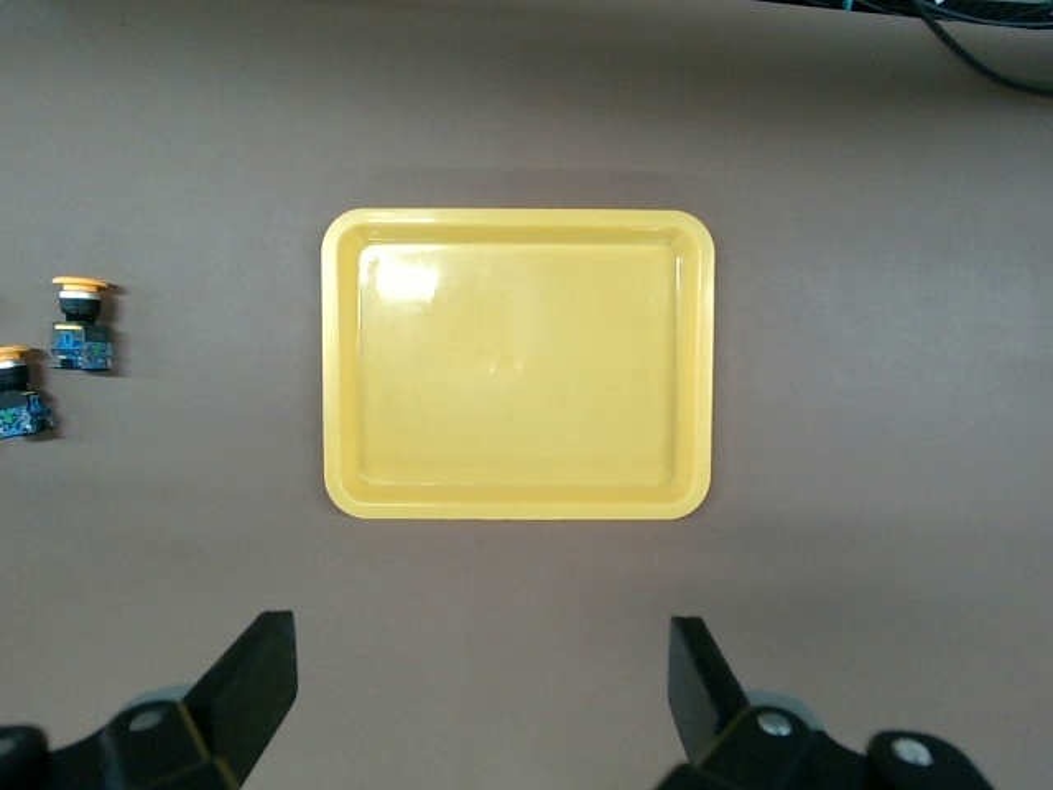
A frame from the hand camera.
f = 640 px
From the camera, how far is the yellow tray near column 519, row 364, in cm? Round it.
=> 57 cm
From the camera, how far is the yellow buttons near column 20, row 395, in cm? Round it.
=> 55 cm
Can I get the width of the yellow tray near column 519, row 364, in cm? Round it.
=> 33 cm
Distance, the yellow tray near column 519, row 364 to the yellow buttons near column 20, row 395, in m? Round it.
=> 0.44 m
